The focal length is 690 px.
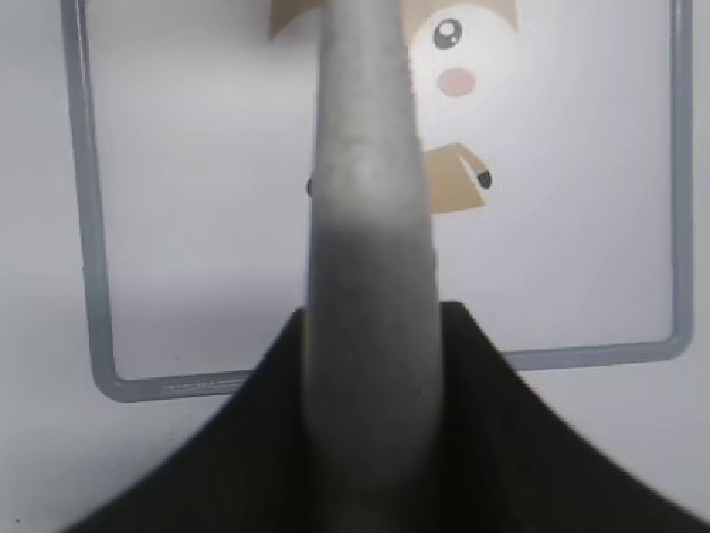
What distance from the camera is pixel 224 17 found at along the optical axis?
0.239 metres

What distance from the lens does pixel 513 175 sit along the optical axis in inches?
9.78

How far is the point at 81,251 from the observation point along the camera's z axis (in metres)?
0.257

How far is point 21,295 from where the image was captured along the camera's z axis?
26.0cm

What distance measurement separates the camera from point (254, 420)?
8.5 cm

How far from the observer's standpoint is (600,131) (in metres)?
0.246

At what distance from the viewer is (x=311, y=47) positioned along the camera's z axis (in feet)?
0.790

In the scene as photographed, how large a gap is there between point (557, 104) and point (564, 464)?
0.195 metres

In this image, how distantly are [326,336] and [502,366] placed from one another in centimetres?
2.5

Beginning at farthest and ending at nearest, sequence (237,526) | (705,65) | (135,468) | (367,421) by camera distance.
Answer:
(135,468) → (705,65) → (367,421) → (237,526)

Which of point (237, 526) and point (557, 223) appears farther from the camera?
point (557, 223)

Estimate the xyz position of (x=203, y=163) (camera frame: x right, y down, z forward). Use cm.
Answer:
(-5.4, -3.7, 24.7)

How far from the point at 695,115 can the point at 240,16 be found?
6.60 inches

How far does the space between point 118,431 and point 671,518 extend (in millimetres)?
238

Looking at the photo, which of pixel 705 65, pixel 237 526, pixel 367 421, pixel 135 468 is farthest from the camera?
pixel 135 468

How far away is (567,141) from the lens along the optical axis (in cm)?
24.7

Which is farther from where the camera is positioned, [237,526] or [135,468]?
[135,468]

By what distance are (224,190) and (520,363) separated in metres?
0.126

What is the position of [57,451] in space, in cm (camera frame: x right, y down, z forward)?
(-10.9, 6.8, 26.9)

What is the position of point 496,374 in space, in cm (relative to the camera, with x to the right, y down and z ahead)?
(1.9, 1.4, 9.3)

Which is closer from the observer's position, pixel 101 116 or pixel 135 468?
pixel 101 116

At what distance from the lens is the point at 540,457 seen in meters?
0.076
